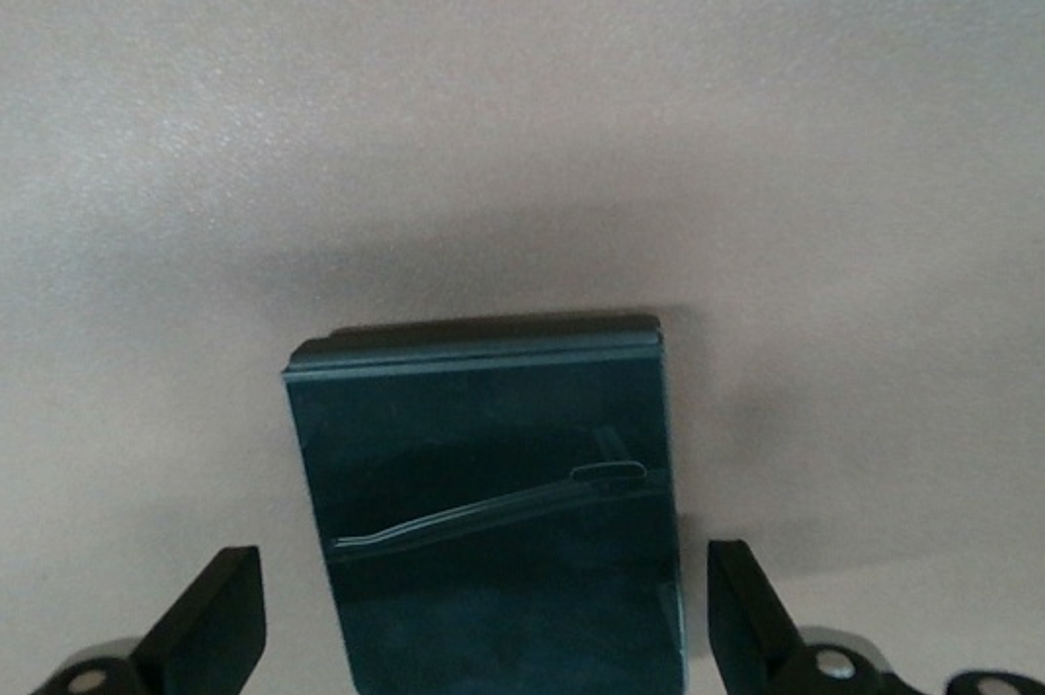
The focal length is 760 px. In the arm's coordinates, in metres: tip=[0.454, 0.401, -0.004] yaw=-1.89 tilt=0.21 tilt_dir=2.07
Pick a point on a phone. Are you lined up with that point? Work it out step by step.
Phone: pixel (493, 524)
Where the gripper would land: (486, 557)
Gap right in the image: about 0.007 m
Gap up in the image: about 0.024 m
Image right, in the arm's axes = (cos(yaw), sin(yaw)) = (cos(-1.89), sin(-1.89)) = (-0.314, -0.949)
Image up, in the arm's axes = (-sin(yaw), cos(yaw)) = (0.949, -0.314)
Move = gap right * image right + gap up * image up = 0.007 * (-0.314, -0.949) + 0.024 * (0.949, -0.314) = (0.021, -0.014) m
Target = tip + move = (0.454, 0.401) + (0.021, -0.014) = (0.475, 0.387) m
Length of the move = sqrt(0.021^2 + (-0.014)^2) = 0.025 m
Lined up (within 0.02 m)? 0.025 >= 0.02, so no
